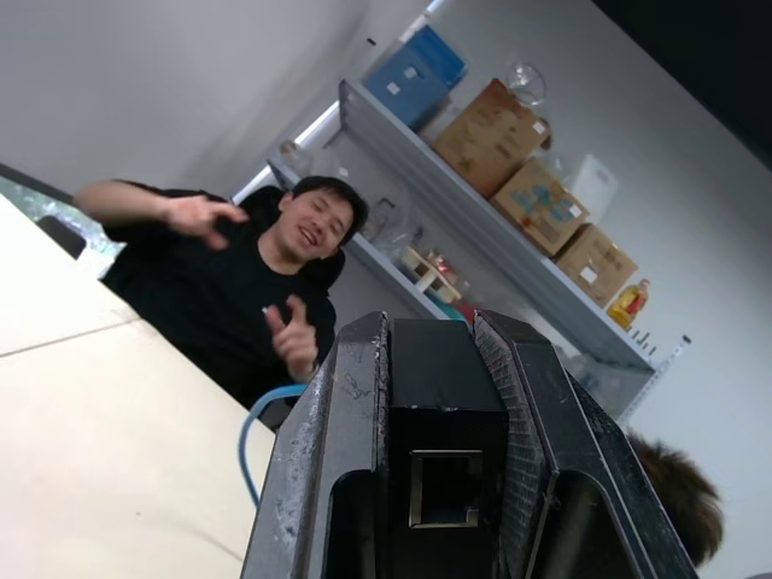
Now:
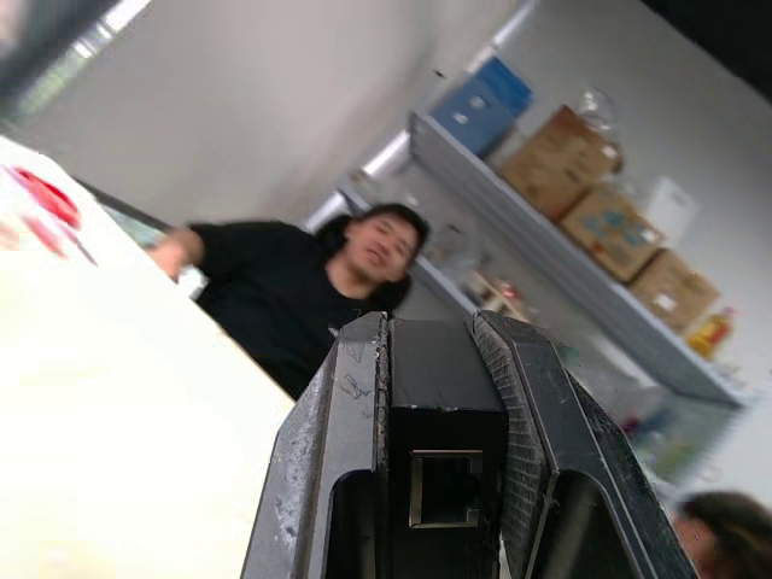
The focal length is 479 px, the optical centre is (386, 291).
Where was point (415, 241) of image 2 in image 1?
[351, 220]
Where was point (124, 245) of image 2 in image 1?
[17, 219]
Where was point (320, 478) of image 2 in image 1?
on the gripper
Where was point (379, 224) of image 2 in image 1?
[314, 201]
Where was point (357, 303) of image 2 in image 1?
[289, 280]
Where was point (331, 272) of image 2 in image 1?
[262, 248]
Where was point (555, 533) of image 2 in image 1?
on the gripper
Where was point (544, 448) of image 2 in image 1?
on the gripper
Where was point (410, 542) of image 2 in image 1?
on the gripper
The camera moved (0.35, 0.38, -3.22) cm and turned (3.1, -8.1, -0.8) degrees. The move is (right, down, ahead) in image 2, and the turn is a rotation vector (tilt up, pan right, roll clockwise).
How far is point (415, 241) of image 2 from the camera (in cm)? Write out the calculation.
Same point in image 1: (351, 220)
Lens distortion: small
Without the rotation = (351, 220) rotated by (-3.1, 8.1, 0.8) degrees = (420, 246)
Disparity in x = 420 - 415 = 5 px, too small to triangulate
Estimated depth ≈ 108.6 cm
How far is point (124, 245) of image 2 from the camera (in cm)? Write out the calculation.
Same point in image 1: (17, 219)
Lens distortion: small
Without the rotation = (17, 219) rotated by (-3.1, 8.1, 0.8) degrees = (118, 246)
Disparity in x = 118 - 124 = -6 px, too small to triangulate
Estimated depth ≈ 72.6 cm
